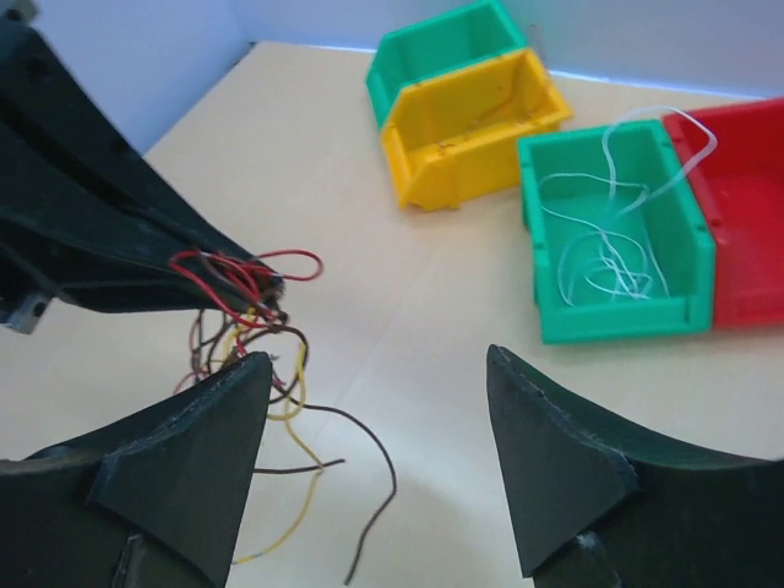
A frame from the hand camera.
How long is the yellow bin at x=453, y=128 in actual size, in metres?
0.184 metres
